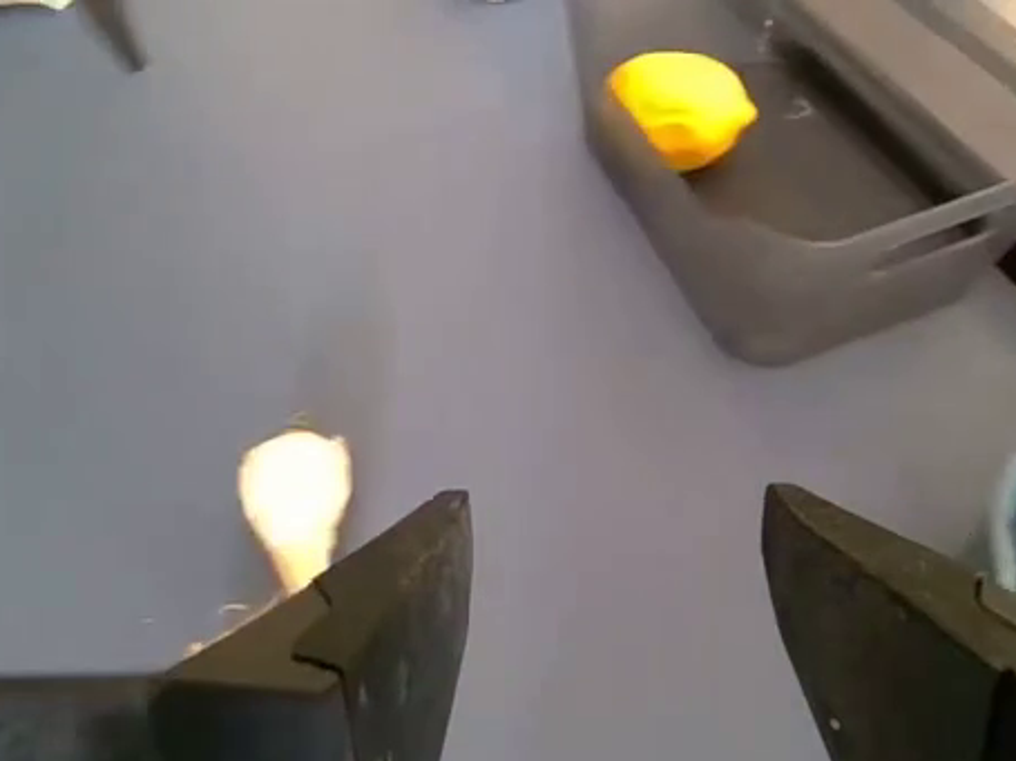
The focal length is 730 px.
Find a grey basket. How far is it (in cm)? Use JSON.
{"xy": [914, 146], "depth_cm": 33.0}
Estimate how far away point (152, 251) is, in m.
0.356
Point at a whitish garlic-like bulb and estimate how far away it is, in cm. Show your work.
Position in the image: (295, 471)
Opposite edges: (252, 530), (352, 481)
Size in the image = √((352 - 252)² + (530 - 481)²) = 111 px
Physical size ≈ 3.7 cm
Depth = focal length × physical size / size in the image = 730 × 3.7 / 111 = 24.3 cm
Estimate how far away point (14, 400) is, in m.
0.312
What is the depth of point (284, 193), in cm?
37.1
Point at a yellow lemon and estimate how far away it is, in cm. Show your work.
Position in the image: (682, 97)
Opposite edges: (651, 55), (727, 151)
Size in the image = √((727 - 651)² + (151 - 55)²) = 122 px
Physical size ≈ 5.5 cm
Depth = focal length × physical size / size in the image = 730 × 5.5 / 122 = 32.9 cm
